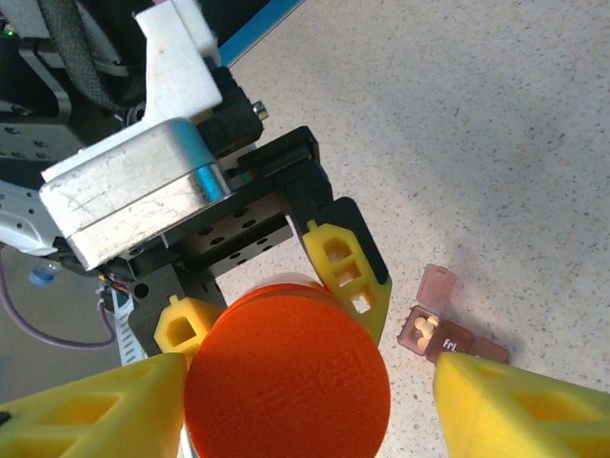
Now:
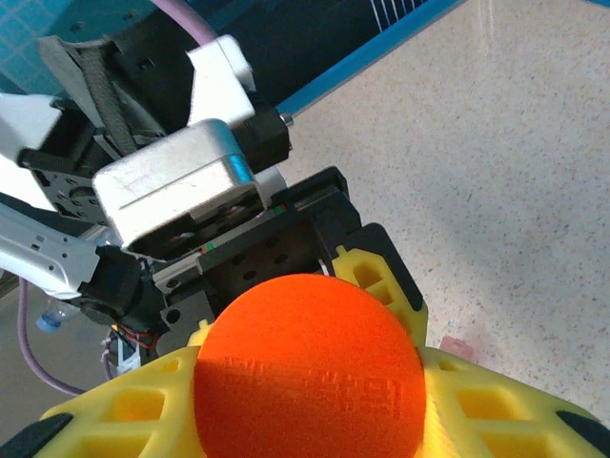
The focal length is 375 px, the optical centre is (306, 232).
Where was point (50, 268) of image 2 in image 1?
[19, 226]
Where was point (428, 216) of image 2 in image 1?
[412, 136]
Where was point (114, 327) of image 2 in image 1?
[102, 278]
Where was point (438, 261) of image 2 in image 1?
[424, 185]
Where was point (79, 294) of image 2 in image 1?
[55, 249]
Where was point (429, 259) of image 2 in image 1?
[414, 182]
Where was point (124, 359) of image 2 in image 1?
[119, 306]
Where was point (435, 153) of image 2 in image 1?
[419, 63]
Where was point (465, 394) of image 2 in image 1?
on the gripper
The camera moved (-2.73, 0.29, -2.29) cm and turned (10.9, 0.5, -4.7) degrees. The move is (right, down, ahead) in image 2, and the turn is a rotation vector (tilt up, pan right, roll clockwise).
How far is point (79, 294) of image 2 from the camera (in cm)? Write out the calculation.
Match in image 1: (55, 249)
Lens distortion: small
Corrected for the turn = (55, 249) rotated by (-10.9, -0.5, 4.7) degrees = (41, 301)
Parallax in x = 41 - 79 = -38 px
Pixels from centre = 41 - 306 = -265 px
Depth = (focal length · move right - pixels from centre · move ahead) / parallax = (375 · (-2.73) - (-265) · (-2.29)) / (-38) = (-1023.75 - 606.85) / (-38) = -1630.6 / (-38) = 42.9 cm
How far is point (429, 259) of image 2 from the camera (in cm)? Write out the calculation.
Match in image 1: (414, 182)
Lens distortion: small
Corrected for the turn = (414, 182) rotated by (-10.9, -0.5, 4.7) degrees = (411, 262)
Parallax in x = 411 - 429 = -18 px
Pixels from centre = 411 - 306 = 105 px
Depth = (focal length · move right - pixels from centre · move ahead) / parallax = (375 · (-2.73) - 105 · (-2.29)) / (-18) = (-1023.75 - (-240.45)) / (-18) = -783.3 / (-18) = 43.5 cm
